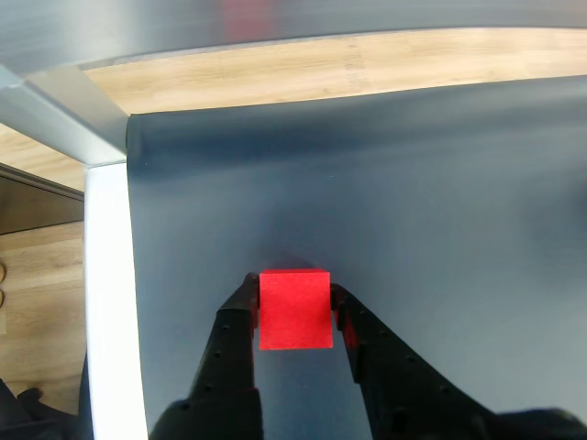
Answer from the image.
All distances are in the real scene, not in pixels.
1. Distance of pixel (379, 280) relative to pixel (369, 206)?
2.1 in
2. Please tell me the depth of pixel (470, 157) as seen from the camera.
6.8 in
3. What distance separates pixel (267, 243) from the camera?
6.4 in
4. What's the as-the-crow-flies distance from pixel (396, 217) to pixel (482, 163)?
3.2 in
